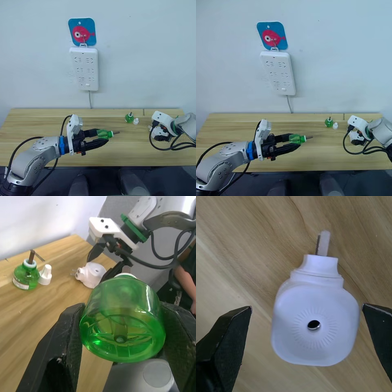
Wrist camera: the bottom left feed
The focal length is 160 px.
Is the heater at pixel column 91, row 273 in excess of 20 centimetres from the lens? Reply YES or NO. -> YES.
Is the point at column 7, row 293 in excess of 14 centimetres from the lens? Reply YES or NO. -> YES.
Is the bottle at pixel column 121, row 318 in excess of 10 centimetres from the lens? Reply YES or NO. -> NO.
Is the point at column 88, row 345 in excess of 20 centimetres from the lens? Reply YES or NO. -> NO.
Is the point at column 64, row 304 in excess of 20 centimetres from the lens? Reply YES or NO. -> YES.
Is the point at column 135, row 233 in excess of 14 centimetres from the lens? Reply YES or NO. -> YES.
